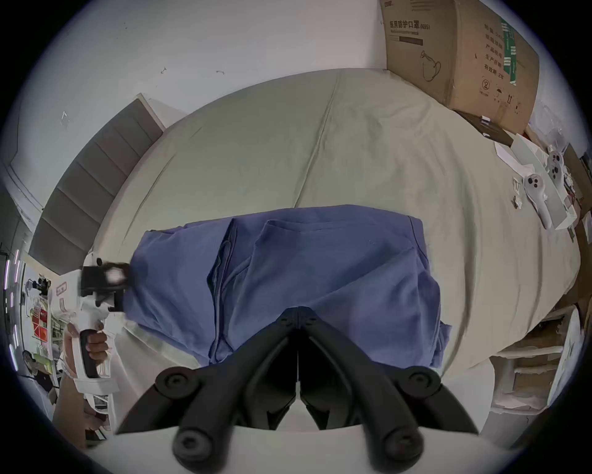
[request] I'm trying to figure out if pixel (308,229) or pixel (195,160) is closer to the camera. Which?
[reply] Pixel (308,229) sits closer.
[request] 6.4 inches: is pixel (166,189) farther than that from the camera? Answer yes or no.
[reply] yes
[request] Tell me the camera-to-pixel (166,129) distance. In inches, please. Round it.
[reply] Somewhere near 33 inches.
